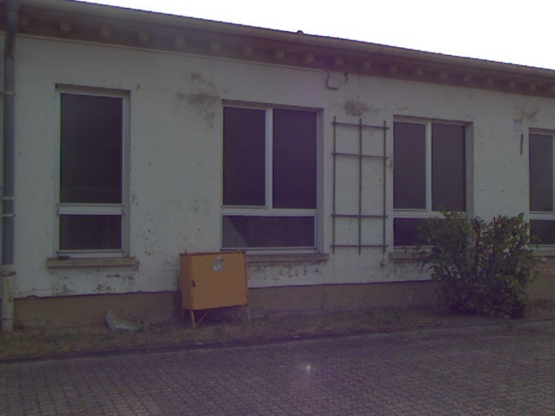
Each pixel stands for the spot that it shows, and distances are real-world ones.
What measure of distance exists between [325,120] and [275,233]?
8.11ft

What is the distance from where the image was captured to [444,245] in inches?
382

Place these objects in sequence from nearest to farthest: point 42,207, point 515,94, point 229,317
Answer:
point 42,207 < point 229,317 < point 515,94

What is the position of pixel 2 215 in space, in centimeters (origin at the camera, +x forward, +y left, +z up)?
(839, 342, -9)

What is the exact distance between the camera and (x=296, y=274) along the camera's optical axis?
1003 cm

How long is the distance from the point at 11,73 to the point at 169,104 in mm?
2025

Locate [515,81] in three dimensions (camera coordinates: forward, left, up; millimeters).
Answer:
(11802, -4418, 2245)

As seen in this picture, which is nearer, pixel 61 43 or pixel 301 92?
pixel 61 43

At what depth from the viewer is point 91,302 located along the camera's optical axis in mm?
8893

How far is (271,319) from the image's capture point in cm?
910

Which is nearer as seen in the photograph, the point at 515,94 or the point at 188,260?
the point at 188,260

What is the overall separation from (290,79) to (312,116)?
68cm

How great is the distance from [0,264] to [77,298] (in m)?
1.04

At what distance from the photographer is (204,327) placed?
28.5 ft

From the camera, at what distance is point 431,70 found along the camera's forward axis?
11002mm

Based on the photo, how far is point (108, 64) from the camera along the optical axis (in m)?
9.02

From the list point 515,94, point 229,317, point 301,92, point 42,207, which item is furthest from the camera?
point 515,94

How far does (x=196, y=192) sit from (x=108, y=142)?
17.8 ft

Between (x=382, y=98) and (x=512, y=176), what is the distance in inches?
119

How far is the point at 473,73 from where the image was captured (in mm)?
11308

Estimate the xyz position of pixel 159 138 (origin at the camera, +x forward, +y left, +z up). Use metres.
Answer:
(9.27, 1.64, 0.93)

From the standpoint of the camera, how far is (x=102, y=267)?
8946 mm
